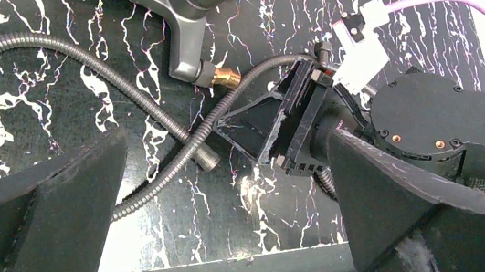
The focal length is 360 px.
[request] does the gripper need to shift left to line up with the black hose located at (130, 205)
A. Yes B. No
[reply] A
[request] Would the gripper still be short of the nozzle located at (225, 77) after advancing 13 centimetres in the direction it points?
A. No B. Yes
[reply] B
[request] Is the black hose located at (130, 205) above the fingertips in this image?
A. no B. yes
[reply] A
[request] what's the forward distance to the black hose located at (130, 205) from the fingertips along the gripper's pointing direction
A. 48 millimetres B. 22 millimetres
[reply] A
